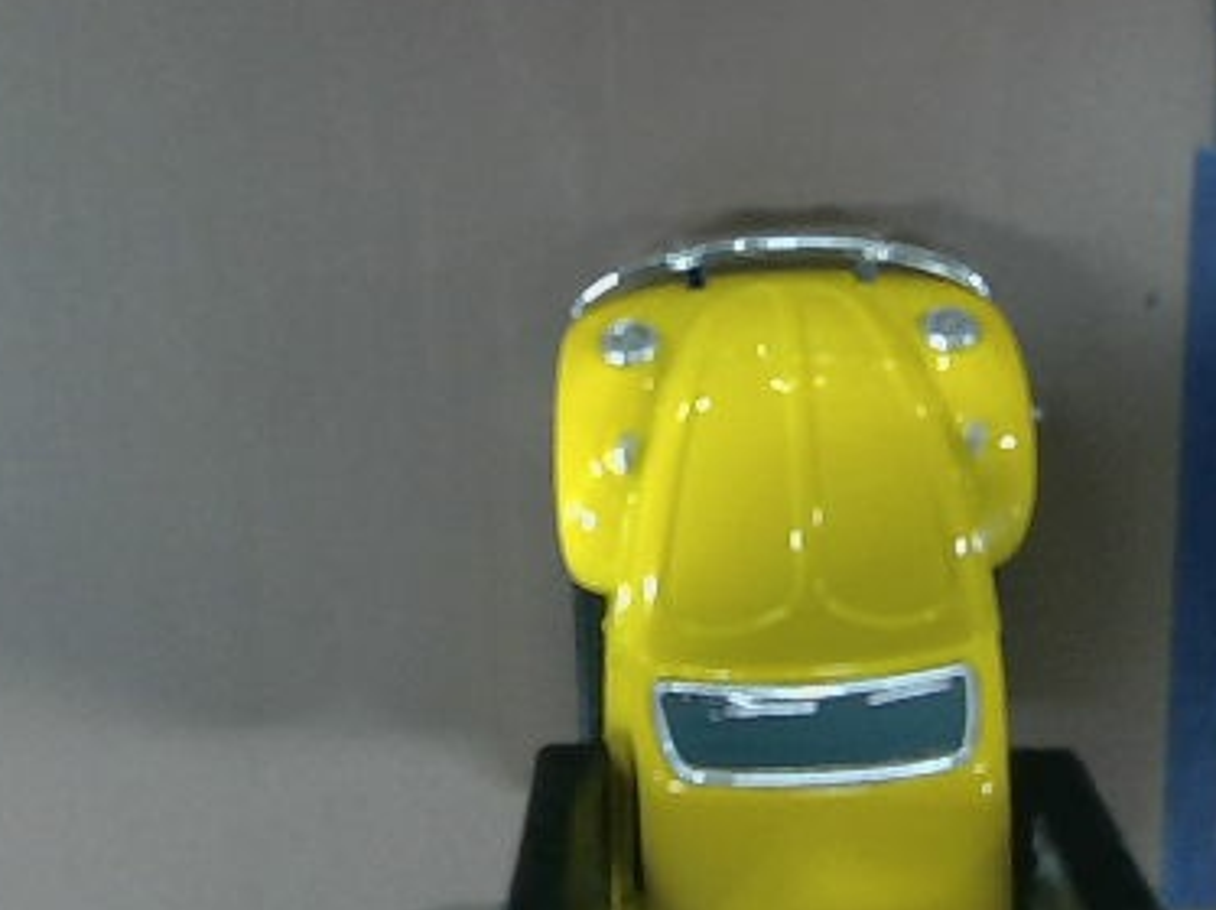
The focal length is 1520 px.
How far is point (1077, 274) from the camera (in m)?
0.171
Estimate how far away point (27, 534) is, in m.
0.174
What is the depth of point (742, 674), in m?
0.136
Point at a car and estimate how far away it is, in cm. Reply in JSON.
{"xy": [791, 407], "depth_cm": 14.1}
